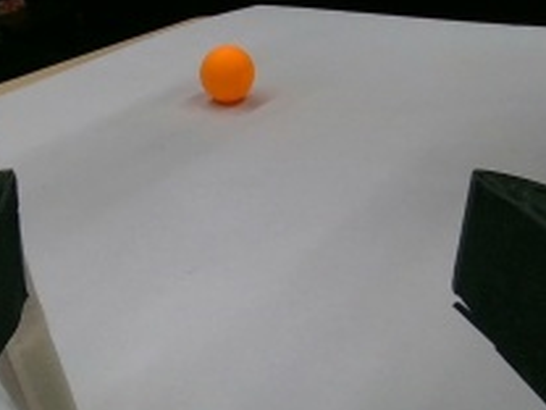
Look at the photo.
Input: Could you figure out which of point (185, 80) and point (429, 342) is farther away?
Output: point (185, 80)
Input: I'd like to know the distance between point (429, 342) and point (17, 1). Roughly is fine.
Output: approx 122cm
Input: distance camera point (513, 321)
Roughly is fine.
Output: It's about 9cm away.
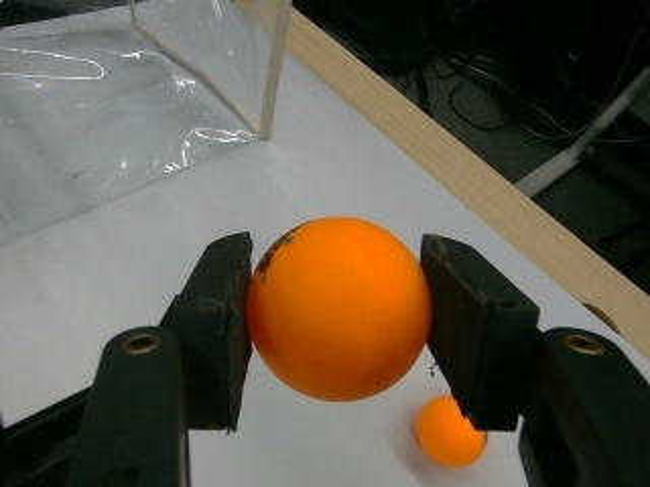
Input: Could you figure out which of point (204, 61) and point (437, 343) is farther away?
Output: point (204, 61)
Input: I'd like to know the distance between point (204, 61) and point (500, 291). Roughly is fine.
Output: approx 42cm
Input: distance camera point (567, 55)
Roughly is fine.
Output: It's about 145cm away.
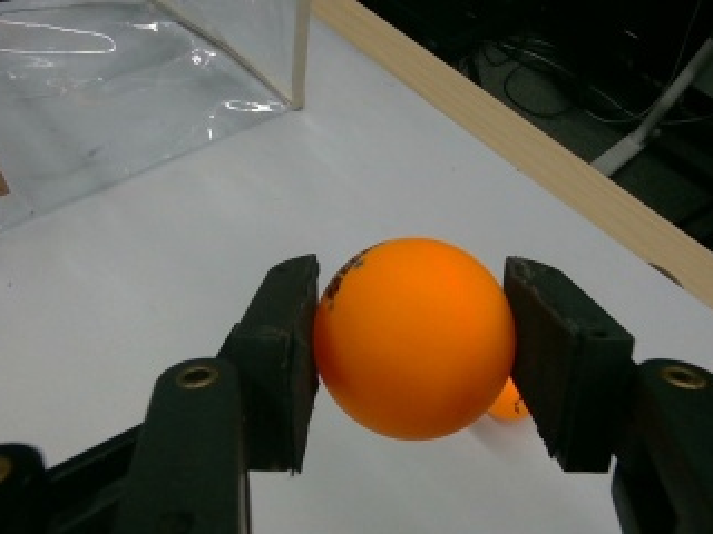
Input: Could you figure out which of point (489, 510) and point (281, 432) is farther away?
Output: point (489, 510)
Input: I'd like to know the distance between point (489, 510) and point (281, 432). Roughly is fine.
Output: approx 22cm
Input: distance camera point (700, 25)
Roughly is fine.
Output: It's about 138cm away.
